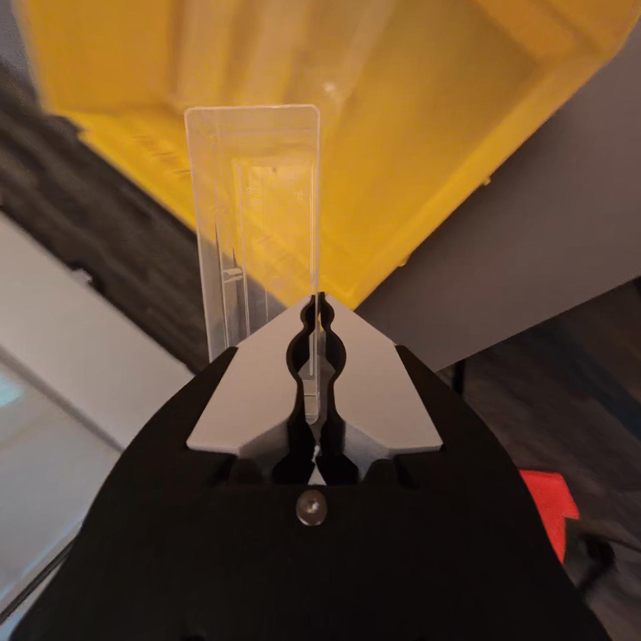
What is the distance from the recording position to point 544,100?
135mm

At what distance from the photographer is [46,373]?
1901 millimetres

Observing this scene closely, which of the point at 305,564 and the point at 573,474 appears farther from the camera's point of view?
the point at 573,474

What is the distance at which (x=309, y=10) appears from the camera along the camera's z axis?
19.0 cm

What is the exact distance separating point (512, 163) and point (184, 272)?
1.79m

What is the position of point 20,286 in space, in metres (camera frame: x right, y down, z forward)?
(-2.325, -0.265, 2.082)

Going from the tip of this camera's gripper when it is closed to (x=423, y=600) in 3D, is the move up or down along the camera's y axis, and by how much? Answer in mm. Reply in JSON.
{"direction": "down", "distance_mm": 56}

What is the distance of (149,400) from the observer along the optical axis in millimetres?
2111

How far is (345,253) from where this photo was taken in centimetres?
28.2

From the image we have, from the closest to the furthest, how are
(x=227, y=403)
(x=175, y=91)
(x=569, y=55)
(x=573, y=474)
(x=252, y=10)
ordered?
(x=227, y=403) < (x=569, y=55) < (x=252, y=10) < (x=175, y=91) < (x=573, y=474)

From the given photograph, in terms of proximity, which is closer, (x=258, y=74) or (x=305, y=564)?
(x=305, y=564)

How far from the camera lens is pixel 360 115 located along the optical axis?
0.694 ft

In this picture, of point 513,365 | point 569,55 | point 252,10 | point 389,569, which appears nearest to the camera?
point 389,569

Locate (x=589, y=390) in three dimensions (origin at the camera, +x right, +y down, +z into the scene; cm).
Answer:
(99.3, 26.0, 99.5)

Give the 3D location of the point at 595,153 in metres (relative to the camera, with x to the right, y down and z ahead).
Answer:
(0.173, -0.105, 0.170)

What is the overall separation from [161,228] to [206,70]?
1.55 m

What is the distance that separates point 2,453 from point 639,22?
2.82 m

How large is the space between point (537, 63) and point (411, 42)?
0.08 m

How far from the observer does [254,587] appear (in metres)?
0.04

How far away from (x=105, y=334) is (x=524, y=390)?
2.82 m

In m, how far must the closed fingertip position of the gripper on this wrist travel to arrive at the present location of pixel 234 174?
0.09

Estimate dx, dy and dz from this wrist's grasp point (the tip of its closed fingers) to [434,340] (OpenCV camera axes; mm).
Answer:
(127, 36, 145)

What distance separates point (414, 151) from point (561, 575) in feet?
0.80

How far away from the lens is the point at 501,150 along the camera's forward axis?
0.497 feet

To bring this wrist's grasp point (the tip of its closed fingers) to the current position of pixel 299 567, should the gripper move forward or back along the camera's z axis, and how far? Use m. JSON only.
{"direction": "back", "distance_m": 0.110}

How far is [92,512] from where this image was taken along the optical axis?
0.05 meters

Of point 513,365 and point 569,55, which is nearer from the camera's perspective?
point 569,55
